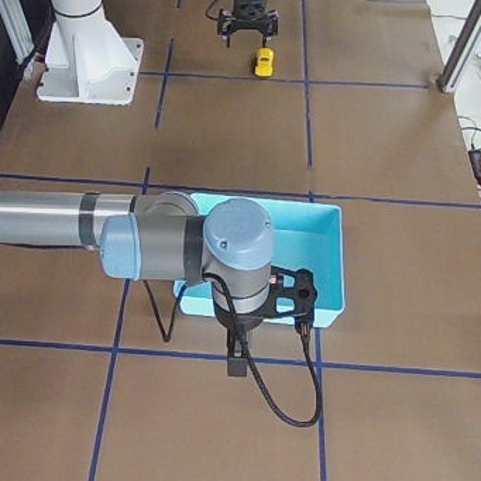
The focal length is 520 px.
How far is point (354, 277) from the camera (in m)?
1.119
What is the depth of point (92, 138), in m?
1.344
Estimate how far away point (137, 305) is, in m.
1.074
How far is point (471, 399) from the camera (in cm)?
96.8
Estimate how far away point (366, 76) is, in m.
1.483
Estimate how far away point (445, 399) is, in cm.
96.9
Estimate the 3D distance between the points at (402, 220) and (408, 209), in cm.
3.7
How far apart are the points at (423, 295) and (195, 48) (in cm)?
94.1
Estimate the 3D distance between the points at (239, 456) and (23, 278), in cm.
57.1
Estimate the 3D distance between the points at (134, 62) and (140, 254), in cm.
101.2
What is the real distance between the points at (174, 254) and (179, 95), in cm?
93.7
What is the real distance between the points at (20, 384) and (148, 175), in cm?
53.9
